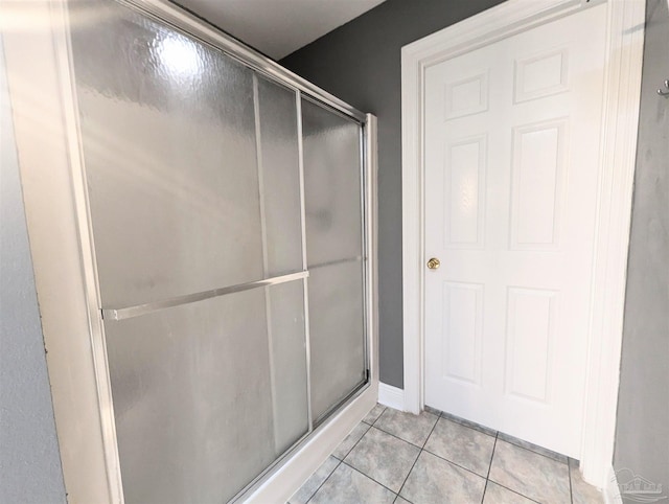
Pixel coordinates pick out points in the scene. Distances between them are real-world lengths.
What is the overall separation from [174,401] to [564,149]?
1836 mm

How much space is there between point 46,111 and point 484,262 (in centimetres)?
172

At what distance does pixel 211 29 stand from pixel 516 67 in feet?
4.39

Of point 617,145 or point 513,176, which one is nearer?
point 617,145

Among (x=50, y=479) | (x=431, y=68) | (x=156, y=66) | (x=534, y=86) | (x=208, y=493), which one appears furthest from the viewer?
(x=431, y=68)

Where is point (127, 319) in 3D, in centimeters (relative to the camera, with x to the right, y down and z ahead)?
(-57, 18, 78)

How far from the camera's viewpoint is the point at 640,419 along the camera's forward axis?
3.17 ft

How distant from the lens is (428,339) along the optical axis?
5.69 ft

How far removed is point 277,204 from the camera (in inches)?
47.7

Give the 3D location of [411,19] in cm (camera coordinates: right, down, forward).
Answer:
(42, -126, 154)

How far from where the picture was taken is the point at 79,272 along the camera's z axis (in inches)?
26.8

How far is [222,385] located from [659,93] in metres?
1.68

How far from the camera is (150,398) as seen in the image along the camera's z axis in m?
0.85

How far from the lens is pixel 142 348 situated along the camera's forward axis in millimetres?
823

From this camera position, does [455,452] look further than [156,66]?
Yes

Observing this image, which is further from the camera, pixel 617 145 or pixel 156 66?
pixel 617 145

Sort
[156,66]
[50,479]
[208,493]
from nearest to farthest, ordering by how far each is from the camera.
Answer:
[50,479] → [156,66] → [208,493]

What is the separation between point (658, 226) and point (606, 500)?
44.0 inches

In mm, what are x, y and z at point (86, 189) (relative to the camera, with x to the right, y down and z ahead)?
(-606, -152, 695)

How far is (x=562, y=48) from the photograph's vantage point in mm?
1241

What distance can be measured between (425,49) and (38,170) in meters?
1.69

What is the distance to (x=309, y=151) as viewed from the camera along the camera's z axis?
4.54 ft

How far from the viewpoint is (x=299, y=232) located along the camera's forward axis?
132 cm
